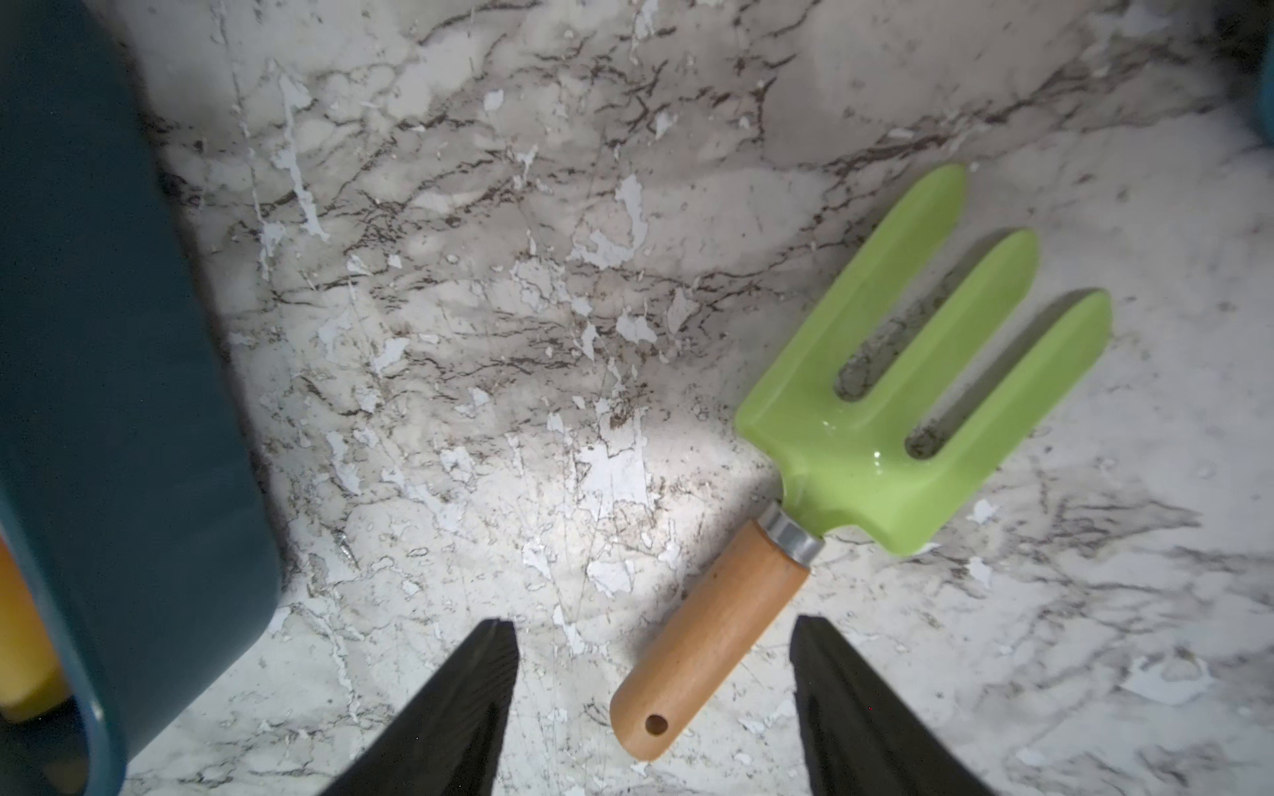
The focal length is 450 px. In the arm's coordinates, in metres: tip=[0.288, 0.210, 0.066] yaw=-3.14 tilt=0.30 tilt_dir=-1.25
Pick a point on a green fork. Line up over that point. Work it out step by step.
Green fork: at (856, 479)
Where the gripper would land: (658, 523)
Gap right in the picture ~ 0.059 m
Gap up in the picture ~ 0.021 m
Picture right, in the arm's axes = (cos(yaw), sin(yaw)) = (cos(-3.14), sin(-3.14)) = (-1.000, -0.002)
Picture up, in the arm's axes = (-sin(yaw), cos(yaw)) = (0.002, -1.000)
Move = gap right * picture right + gap up * picture up = 0.059 * (-1.000, -0.002) + 0.021 * (0.002, -1.000) = (-0.059, -0.021) m
Target = tip + move = (0.288, 0.210) + (-0.059, -0.021) = (0.229, 0.189) m
Distance to move = sqrt((-0.059)**2 + (-0.021)**2) = 0.063 m
Lined up before the move (within 0.02 m)? 0.063 >= 0.02, so no
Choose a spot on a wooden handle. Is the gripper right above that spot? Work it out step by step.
Wooden handle: at (754, 578)
Where the gripper would land: (658, 523)
Gap right in the picture ~ 0.029 m
Gap up in the picture ~ -0.005 m
Picture right, in the arm's axes = (cos(yaw), sin(yaw)) = (cos(-3.14), sin(-3.14)) = (-1.000, -0.002)
Picture up, in the arm's axes = (-sin(yaw), cos(yaw)) = (0.002, -1.000)
Move = gap right * picture right + gap up * picture up = 0.029 * (-1.000, -0.002) + (-0.005) * (0.002, -1.000) = (-0.029, 0.005) m
Target = tip + move = (0.288, 0.210) + (-0.029, 0.005) = (0.259, 0.215) m
Distance to move = sqrt((-0.029)**2 + 0.005**2) = 0.029 m
Lined up (within 0.02 m)? 0.029 >= 0.02, so no
